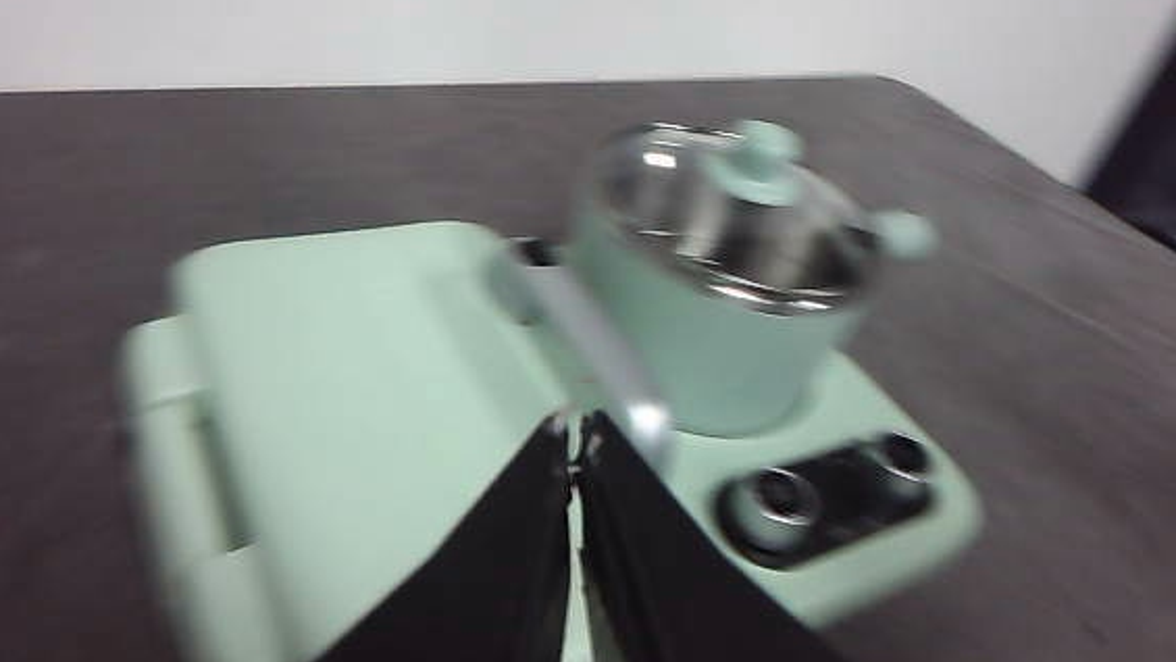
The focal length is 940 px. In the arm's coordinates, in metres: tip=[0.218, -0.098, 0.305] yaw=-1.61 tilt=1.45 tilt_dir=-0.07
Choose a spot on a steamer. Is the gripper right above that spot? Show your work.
Steamer: at (727, 290)
Going straight down, the gripper lands: below the picture
Gap right in the picture ~ 0.094 m
Gap up in the picture ~ 0.263 m
Picture right, in the arm's axes = (cos(yaw), sin(yaw)) = (cos(-1.61), sin(-1.61)) = (-0.039, -0.999)
Picture up, in the arm's axes = (-sin(yaw), cos(yaw)) = (0.999, -0.039)
Move = gap right * picture right + gap up * picture up = 0.094 * (-0.039, -0.999) + 0.263 * (0.999, -0.039) = (0.259, -0.104) m
Target = tip + move = (0.218, -0.098) + (0.259, -0.104) = (0.477, -0.202) m
Distance to move = sqrt(0.259**2 + (-0.104)**2) = 0.279 m
Lined up (within 0.02 m)? 0.279 >= 0.02, so no
